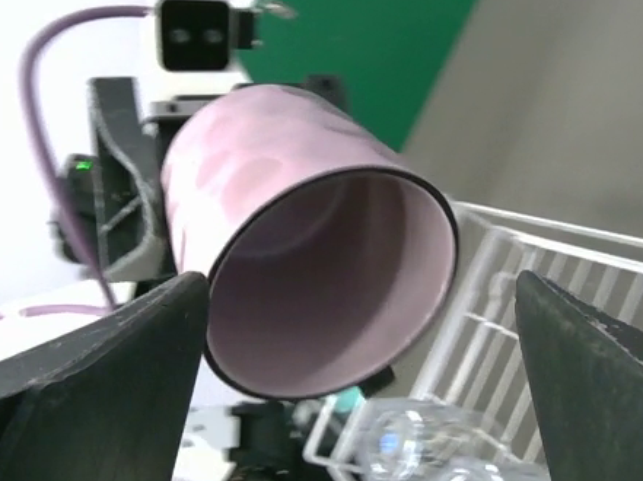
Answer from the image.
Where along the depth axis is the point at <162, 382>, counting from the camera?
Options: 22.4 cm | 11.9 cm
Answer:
11.9 cm
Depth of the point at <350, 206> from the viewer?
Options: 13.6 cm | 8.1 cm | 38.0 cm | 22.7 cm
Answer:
22.7 cm
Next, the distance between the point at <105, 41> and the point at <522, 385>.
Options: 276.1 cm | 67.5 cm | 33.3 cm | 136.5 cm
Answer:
67.5 cm
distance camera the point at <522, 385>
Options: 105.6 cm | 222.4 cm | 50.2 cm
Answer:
50.2 cm
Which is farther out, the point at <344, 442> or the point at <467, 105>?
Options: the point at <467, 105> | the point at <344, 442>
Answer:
the point at <467, 105>
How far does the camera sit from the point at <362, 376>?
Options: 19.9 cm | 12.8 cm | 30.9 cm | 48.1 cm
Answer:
19.9 cm
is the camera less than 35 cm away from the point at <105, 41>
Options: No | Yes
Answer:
No
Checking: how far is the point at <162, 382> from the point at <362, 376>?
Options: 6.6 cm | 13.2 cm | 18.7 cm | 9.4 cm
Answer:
9.4 cm
